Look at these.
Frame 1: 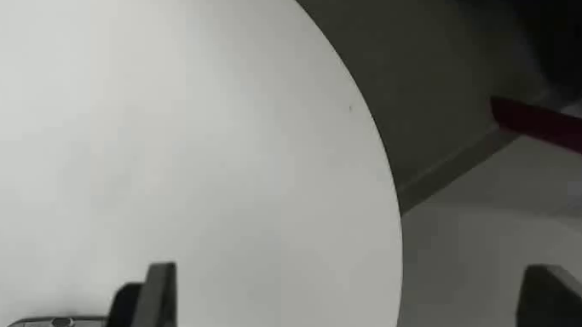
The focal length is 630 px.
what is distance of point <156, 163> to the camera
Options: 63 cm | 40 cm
63 cm
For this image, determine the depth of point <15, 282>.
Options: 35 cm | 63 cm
63 cm
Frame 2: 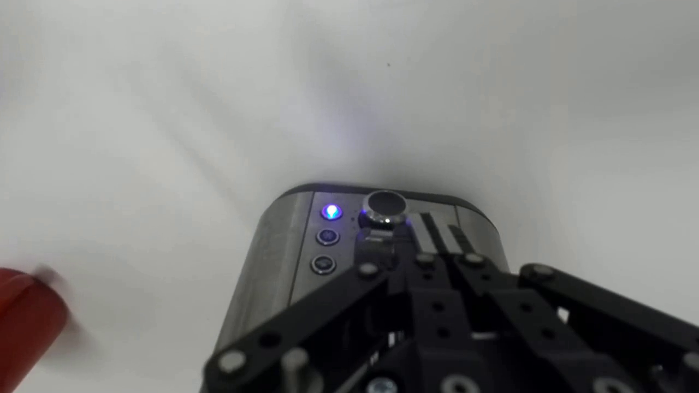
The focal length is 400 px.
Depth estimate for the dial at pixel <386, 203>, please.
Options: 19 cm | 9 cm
19 cm
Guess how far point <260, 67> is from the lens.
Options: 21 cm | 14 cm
21 cm
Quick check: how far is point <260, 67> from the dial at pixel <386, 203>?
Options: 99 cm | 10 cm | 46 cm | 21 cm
10 cm
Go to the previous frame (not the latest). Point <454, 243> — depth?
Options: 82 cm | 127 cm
127 cm
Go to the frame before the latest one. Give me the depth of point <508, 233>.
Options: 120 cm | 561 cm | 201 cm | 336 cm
120 cm
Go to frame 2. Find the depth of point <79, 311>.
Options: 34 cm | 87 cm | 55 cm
34 cm
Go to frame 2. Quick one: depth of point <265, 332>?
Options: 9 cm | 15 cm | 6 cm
9 cm
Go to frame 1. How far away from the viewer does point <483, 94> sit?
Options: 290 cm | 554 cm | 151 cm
151 cm
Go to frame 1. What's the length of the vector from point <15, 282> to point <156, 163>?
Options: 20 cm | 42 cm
20 cm
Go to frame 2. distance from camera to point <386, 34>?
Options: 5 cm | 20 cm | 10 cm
20 cm
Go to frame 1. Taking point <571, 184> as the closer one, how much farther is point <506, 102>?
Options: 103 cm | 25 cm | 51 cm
25 cm
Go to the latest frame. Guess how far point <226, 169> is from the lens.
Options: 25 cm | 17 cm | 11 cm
25 cm
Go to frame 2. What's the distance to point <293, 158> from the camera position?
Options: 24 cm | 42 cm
24 cm
